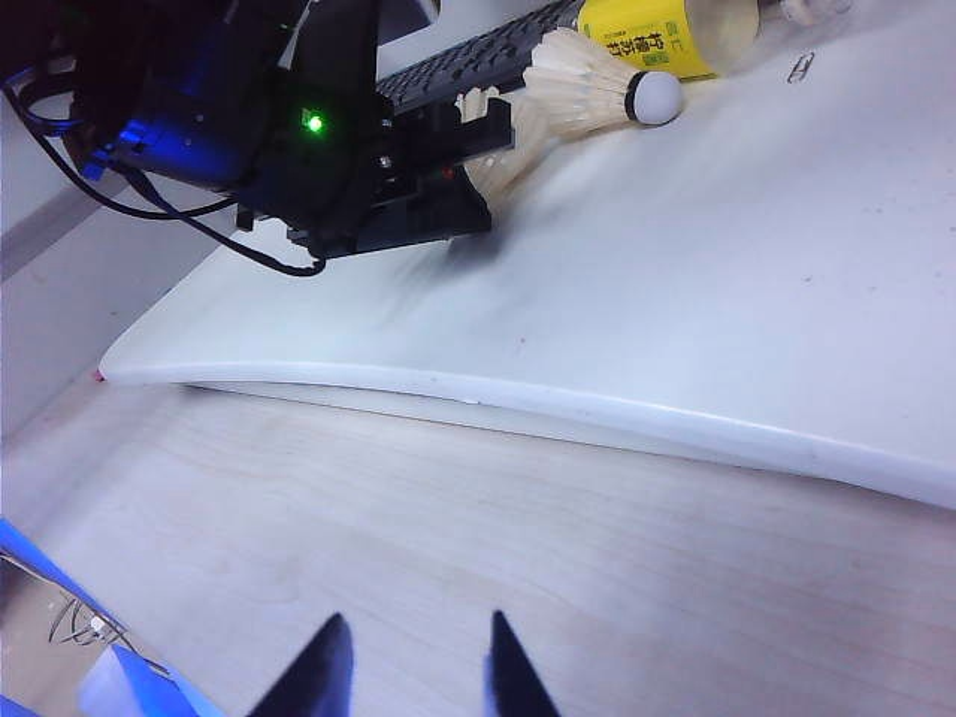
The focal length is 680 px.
Input: is the shuttlecock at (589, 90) right of my fingertips?
Output: yes
Input: Does the yellow label have to be pushed rightward to align with the gripper, assuming the gripper remains in place?
Output: no
